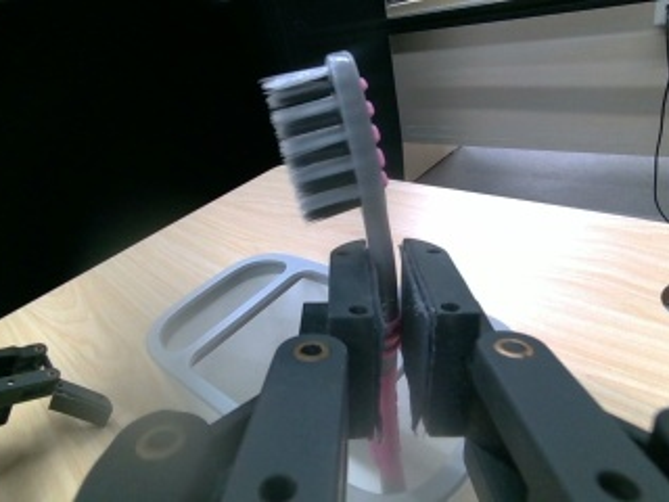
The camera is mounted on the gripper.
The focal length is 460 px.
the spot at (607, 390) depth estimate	244 mm.
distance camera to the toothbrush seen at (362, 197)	92 mm.
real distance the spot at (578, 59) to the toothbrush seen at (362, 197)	1486 mm.
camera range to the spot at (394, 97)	1389 mm.
